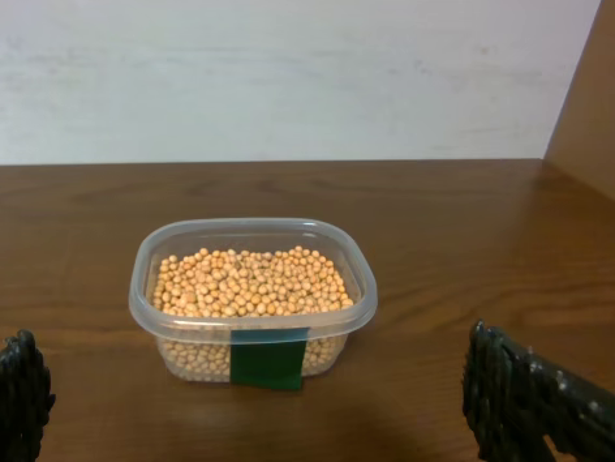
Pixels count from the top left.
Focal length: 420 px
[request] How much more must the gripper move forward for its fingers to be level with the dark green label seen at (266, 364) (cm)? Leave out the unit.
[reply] 14.0
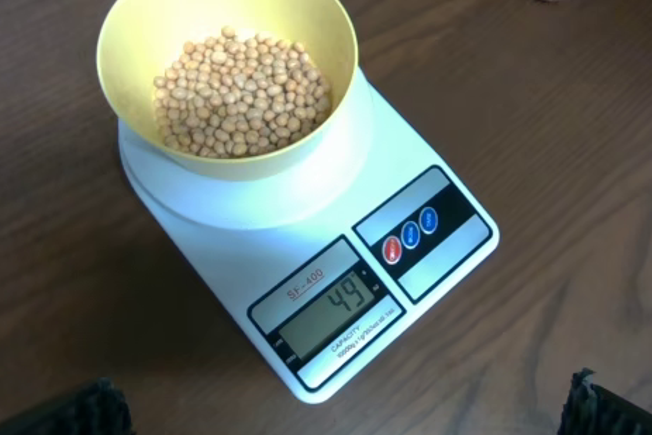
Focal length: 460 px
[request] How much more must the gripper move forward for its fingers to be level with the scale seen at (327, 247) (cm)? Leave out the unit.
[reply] 15.5
